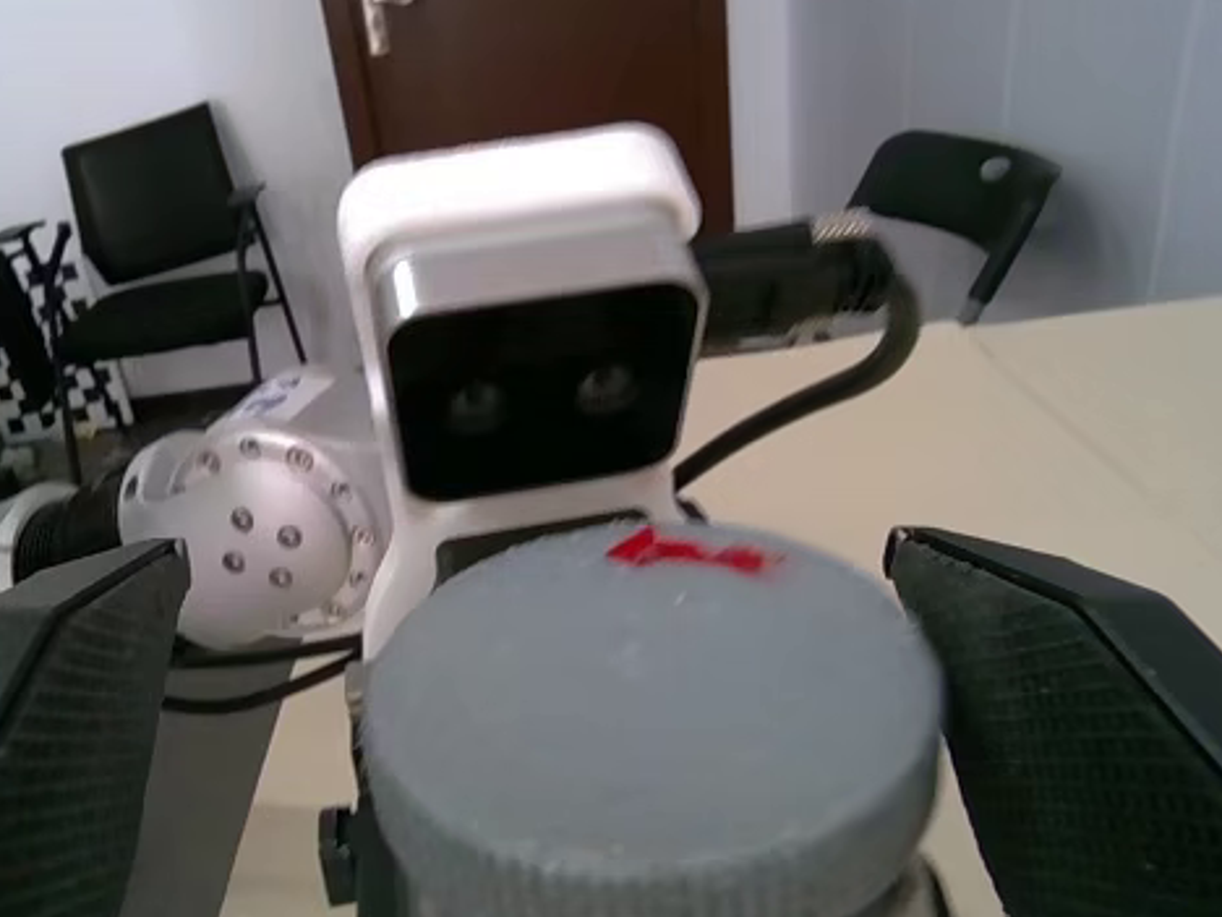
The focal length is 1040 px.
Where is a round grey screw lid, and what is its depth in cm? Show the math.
Pixel: (654, 743)
Opposite edges: (366, 745), (938, 745)
Apparent span = 938 - 366 = 572 px
True span ≈ 4.3 cm
Depth = focal length × true span / apparent span = 1040 × 4.3 / 572 = 7.8 cm
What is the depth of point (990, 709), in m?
0.083
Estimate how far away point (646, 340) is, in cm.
13.4
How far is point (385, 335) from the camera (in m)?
0.126
